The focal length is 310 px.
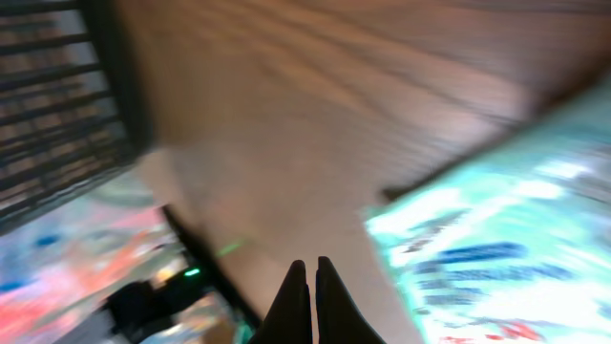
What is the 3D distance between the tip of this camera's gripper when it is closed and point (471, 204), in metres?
0.06

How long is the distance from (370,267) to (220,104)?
18.1 centimetres

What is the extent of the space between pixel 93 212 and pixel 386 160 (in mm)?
1107

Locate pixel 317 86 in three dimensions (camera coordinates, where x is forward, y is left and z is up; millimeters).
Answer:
(170, -8, 46)

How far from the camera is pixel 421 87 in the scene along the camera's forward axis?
0.12m

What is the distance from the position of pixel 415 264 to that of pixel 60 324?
1.40 m

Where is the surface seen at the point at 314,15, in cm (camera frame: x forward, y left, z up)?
(15.1, -0.6, 7.6)

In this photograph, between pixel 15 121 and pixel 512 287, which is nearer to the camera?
pixel 512 287

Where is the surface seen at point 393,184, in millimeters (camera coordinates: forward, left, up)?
(157, -46, -7)

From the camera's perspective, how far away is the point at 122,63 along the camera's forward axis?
1.381 feet

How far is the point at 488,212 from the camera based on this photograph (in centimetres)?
9.6

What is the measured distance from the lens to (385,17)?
0.409 feet

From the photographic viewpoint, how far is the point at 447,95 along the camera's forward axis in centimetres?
11.8

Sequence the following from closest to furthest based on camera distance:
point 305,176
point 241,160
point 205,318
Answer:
point 305,176
point 241,160
point 205,318

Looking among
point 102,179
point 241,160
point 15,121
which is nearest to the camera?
point 241,160

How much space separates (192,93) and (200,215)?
0.761 feet

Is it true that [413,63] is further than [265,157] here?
No

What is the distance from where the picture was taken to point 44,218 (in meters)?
0.90

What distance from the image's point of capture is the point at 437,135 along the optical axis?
12.8cm

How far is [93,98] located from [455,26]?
0.45 meters

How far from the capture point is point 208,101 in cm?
28.6

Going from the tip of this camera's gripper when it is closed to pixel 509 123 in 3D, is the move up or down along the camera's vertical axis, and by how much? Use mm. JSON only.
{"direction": "up", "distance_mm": 51}

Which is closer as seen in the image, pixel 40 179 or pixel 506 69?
pixel 506 69

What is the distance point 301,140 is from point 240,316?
0.40m

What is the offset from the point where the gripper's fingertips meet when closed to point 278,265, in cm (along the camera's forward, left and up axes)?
(22.7, 2.5, -6.3)

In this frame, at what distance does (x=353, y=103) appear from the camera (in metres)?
0.16

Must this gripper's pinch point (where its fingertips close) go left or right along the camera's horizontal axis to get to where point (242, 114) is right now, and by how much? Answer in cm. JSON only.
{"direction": "left", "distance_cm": 4.7}
